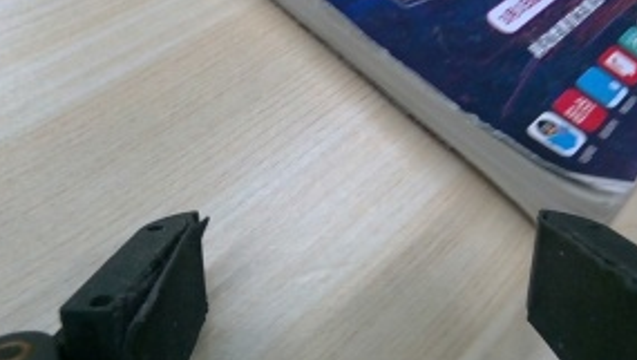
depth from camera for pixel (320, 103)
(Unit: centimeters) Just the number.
14.0
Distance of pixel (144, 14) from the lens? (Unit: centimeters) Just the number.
14.8
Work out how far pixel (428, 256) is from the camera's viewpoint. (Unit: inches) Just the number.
4.8
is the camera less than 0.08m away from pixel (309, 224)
no
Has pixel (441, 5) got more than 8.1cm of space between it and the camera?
yes
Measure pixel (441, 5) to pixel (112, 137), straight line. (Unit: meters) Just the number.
0.103
